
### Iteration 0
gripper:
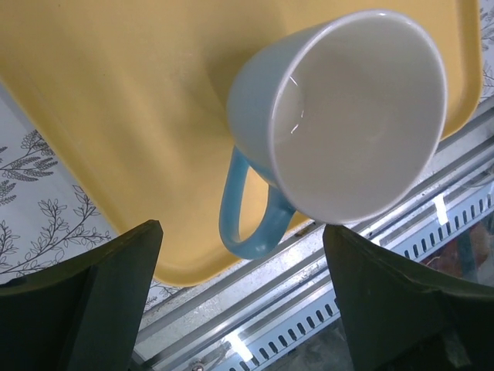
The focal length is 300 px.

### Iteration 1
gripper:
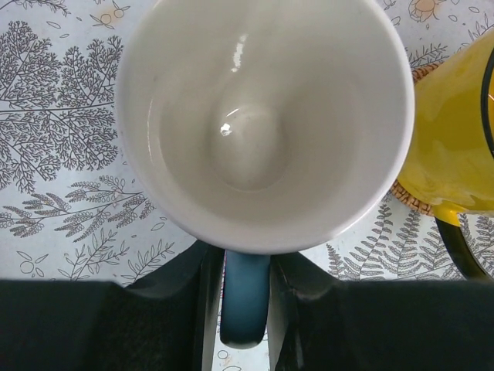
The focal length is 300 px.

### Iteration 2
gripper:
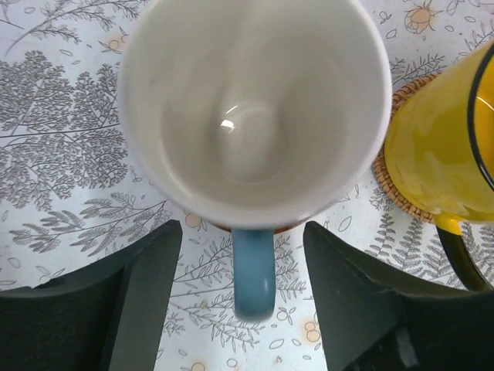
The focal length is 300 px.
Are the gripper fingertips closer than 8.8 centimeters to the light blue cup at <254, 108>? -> yes
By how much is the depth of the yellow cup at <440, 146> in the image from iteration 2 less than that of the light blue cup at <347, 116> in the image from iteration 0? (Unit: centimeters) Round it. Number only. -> 4
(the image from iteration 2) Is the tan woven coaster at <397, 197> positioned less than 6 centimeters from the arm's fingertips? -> no
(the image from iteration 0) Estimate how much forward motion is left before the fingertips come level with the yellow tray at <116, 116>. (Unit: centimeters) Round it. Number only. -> 7
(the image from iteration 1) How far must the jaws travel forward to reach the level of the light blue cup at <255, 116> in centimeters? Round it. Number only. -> 4
